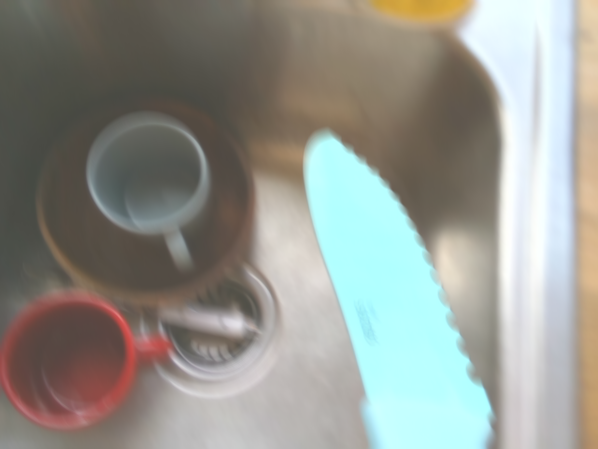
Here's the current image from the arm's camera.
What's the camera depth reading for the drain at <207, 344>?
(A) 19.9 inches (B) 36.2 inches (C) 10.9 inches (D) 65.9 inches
(A) 19.9 inches
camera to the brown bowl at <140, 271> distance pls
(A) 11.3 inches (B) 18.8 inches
(B) 18.8 inches
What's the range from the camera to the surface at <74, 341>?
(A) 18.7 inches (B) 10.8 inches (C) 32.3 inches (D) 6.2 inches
(A) 18.7 inches
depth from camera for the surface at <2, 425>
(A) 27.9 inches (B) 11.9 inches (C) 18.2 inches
(C) 18.2 inches
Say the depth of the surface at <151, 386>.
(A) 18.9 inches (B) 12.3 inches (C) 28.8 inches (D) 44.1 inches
(A) 18.9 inches
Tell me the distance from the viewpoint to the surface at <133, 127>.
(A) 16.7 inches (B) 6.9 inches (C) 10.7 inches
(A) 16.7 inches
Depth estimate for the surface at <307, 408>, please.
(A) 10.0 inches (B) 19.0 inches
(B) 19.0 inches
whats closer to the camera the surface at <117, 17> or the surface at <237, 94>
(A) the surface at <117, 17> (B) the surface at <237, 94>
(A) the surface at <117, 17>
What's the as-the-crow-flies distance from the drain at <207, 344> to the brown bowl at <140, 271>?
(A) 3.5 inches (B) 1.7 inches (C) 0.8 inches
(A) 3.5 inches
